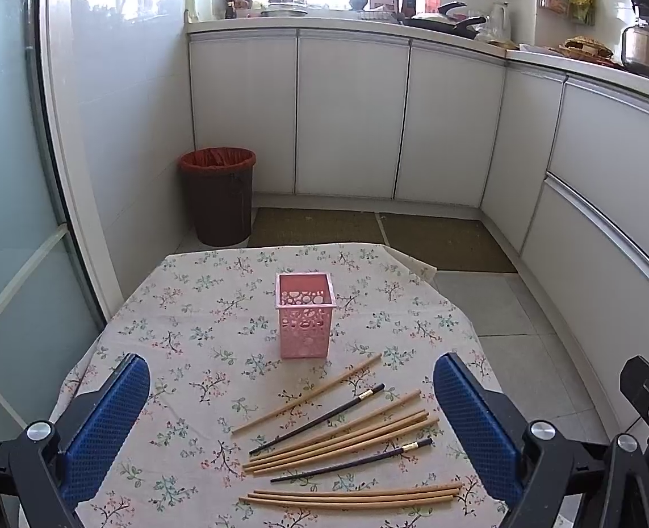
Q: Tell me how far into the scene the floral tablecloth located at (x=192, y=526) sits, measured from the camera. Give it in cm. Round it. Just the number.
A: 27
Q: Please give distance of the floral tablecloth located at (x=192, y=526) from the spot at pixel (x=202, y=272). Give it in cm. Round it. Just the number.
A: 46
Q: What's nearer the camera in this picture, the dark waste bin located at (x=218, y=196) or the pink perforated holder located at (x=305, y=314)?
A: pink perforated holder
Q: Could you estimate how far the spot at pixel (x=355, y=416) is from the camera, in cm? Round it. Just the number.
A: 42
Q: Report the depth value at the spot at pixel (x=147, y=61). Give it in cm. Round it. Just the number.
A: 76
